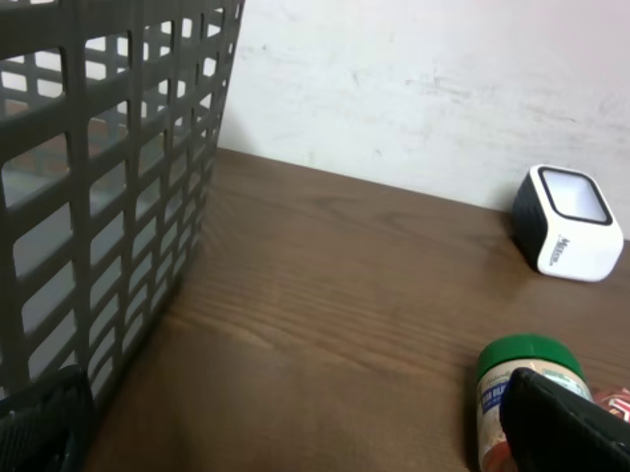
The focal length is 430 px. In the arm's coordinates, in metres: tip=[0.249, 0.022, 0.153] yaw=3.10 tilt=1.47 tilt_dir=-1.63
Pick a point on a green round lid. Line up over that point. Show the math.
Green round lid: at (523, 346)
Spot straight below the gripper: below the picture
Gap right in the picture ≈ 0.169 m
Gap up in the picture ≈ 0.138 m
Picture right, in the arm's axes = (cos(yaw), sin(yaw)) = (cos(3.10), sin(3.10)) = (-0.999, 0.042)
Picture up, in the arm's axes = (-sin(yaw), cos(yaw)) = (-0.042, -0.999)
Move = gap right · picture right + gap up · picture up = 0.169 · (-0.999, 0.042) + 0.138 · (-0.042, -0.999) = (-0.175, -0.131) m
New position = tip + move = (0.249, 0.022) + (-0.175, -0.131) = (0.074, -0.109) m
Distance to move = √((-0.175)² + (-0.131)²) = 0.219 m
Lined up before the move (within 0.02 m)? 0.219 ≥ 0.02, so no
